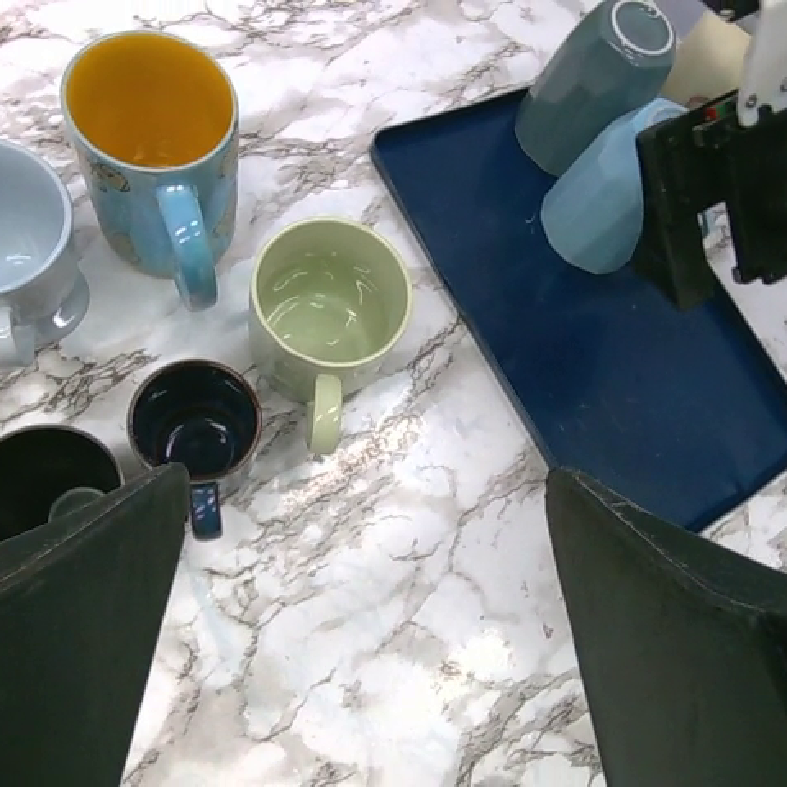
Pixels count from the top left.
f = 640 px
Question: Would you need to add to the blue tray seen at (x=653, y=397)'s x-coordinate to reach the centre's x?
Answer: no

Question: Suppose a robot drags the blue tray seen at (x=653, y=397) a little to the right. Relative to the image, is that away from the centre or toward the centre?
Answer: away from the centre

